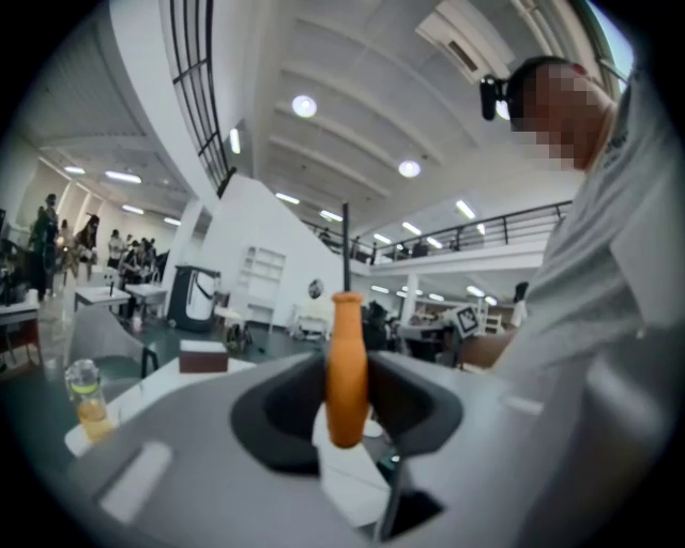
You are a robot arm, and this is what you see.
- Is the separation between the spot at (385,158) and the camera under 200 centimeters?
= no
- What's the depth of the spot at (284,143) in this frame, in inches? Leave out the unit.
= 186.5
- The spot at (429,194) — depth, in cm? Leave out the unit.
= 476.2
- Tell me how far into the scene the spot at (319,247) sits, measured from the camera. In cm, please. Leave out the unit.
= 432.5
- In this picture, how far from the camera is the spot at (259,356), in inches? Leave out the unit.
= 82.6
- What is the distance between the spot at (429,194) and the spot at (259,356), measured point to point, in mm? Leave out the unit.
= 6353
